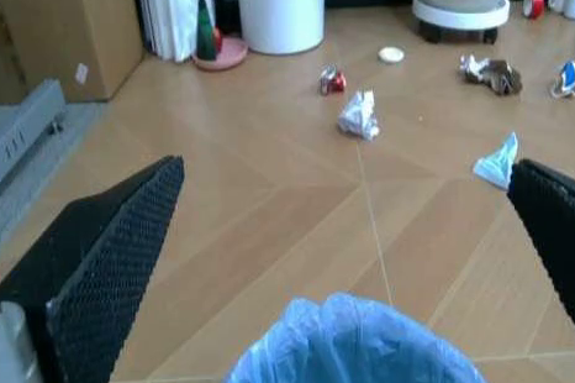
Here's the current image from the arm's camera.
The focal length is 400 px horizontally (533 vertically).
Tell me the width of the litter near (357, 119) in the real world. Give it in mm. A rough figure will do. 99mm
From the camera's point of view, is the litter near (357, 119) or the light-blue bag near (346, 362) farther away? The litter
